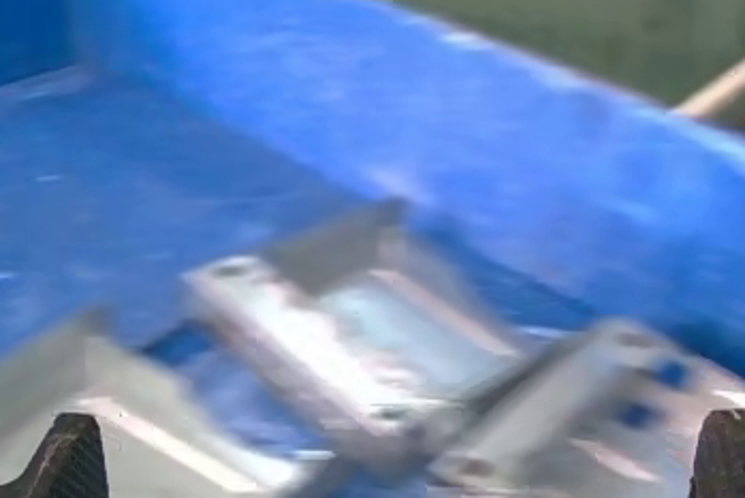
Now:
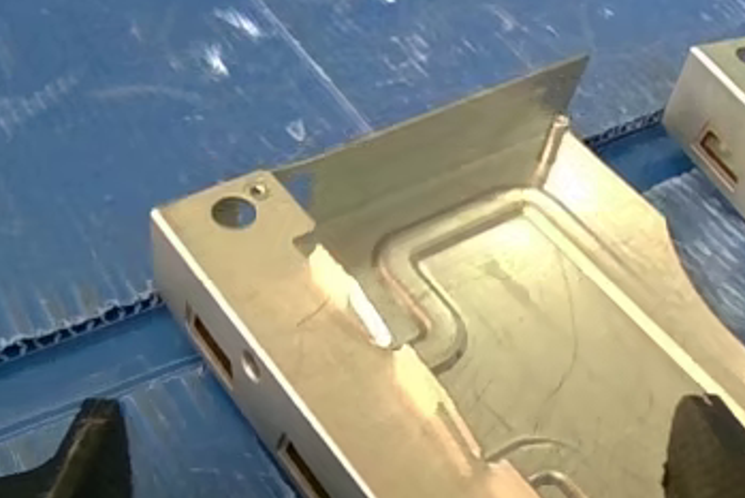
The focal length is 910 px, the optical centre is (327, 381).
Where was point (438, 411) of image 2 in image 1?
out of view
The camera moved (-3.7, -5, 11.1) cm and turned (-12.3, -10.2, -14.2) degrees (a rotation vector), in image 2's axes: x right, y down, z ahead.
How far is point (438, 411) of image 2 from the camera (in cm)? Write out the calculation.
Same point in image 1: out of view, so can't triangulate
Estimated depth ≈ 19.6 cm
